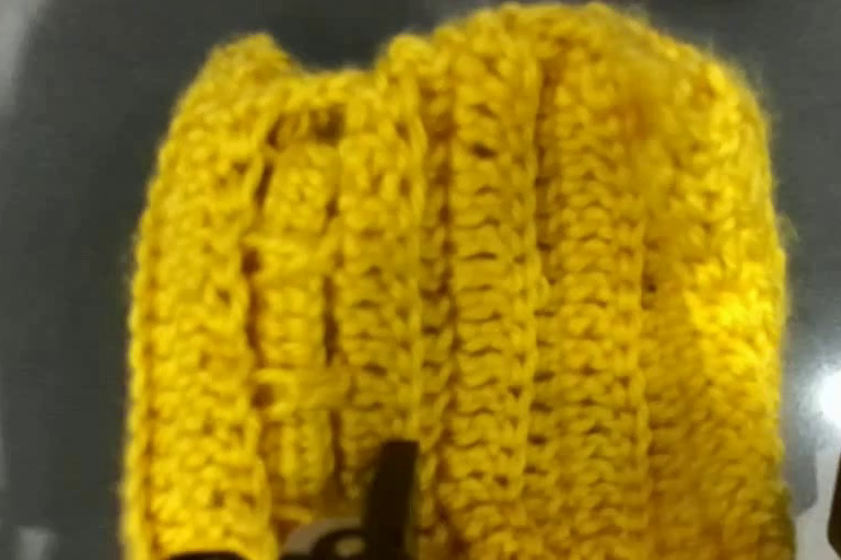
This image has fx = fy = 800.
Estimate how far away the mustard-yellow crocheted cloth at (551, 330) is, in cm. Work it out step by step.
Real size ≈ 13.1 cm
Opposite edges: (128, 345), (784, 322)
Apparent size = sqrt((784 - 128)^2 + (345 - 322)^2) = 656 px
Distance from the camera = focal length * real size / apparent size = 800 * 13.1 / 656 = 16.0 cm
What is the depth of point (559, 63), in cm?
16.4
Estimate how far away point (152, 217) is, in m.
0.156
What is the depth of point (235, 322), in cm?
15.1
